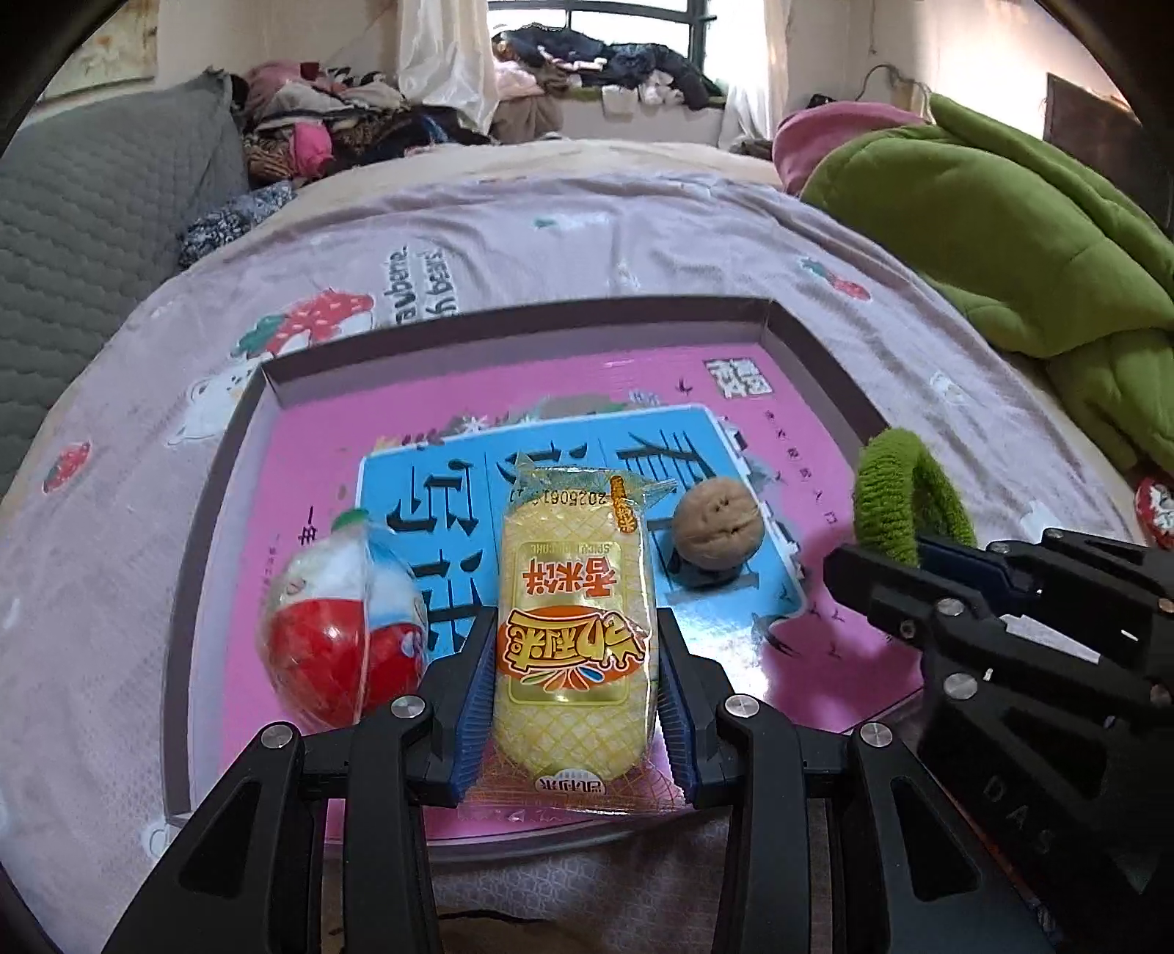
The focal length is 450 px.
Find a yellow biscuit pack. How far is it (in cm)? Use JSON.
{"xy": [577, 607], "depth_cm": 10.4}
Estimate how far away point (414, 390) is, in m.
0.215
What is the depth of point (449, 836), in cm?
10.1
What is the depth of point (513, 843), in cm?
8.6
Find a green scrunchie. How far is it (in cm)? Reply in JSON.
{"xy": [907, 494], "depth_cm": 10.8}
